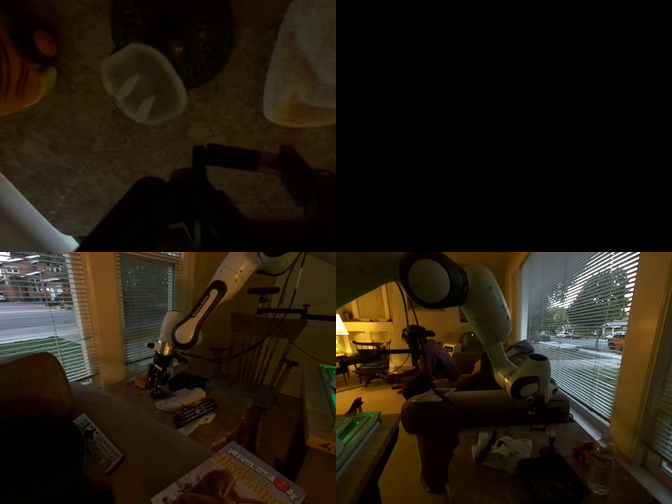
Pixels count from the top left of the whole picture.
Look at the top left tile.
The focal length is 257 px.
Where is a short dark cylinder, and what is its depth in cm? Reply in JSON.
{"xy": [232, 157], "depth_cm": 16.3}
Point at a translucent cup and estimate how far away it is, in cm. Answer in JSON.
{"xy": [143, 83], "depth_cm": 12.1}
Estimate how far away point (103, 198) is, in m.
0.32
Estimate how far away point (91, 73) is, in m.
0.22
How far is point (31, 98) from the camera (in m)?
0.20
